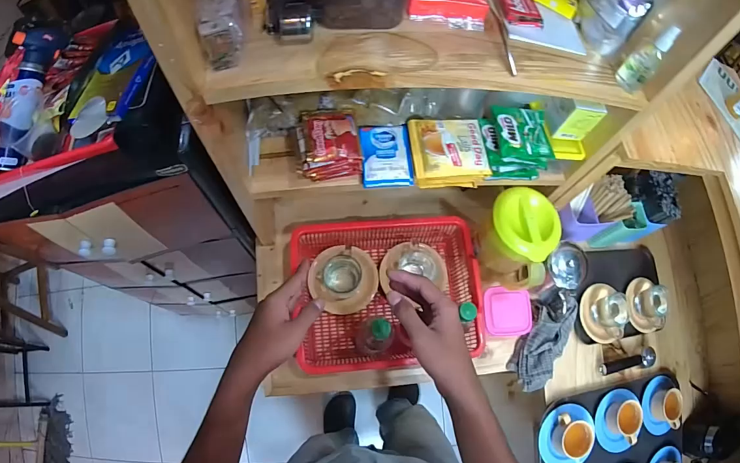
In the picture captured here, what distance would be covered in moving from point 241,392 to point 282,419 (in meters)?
1.090

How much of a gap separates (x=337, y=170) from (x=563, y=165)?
385 millimetres

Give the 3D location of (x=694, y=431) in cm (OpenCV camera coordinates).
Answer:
(83.7, 46.4, 66.9)

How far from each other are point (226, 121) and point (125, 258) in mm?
375

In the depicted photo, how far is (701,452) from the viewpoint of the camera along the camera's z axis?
0.616m

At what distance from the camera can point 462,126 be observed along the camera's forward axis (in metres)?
0.591

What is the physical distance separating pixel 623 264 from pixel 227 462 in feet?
3.105

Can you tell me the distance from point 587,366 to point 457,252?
39.9 centimetres

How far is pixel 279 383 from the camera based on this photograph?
72.9 cm

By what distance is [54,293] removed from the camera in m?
1.376

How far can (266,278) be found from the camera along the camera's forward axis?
0.794 meters

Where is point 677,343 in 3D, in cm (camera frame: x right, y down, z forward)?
(83.4, 26.5, 81.4)

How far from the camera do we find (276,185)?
1.971 feet

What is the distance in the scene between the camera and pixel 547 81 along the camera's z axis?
40.0cm

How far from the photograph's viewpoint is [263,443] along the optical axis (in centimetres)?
133.2

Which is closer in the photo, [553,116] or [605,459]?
[553,116]

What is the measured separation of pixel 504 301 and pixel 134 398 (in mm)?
1476

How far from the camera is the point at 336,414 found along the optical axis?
1.377m

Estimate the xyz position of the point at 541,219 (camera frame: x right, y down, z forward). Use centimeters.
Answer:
(28.4, -2.7, 62.6)
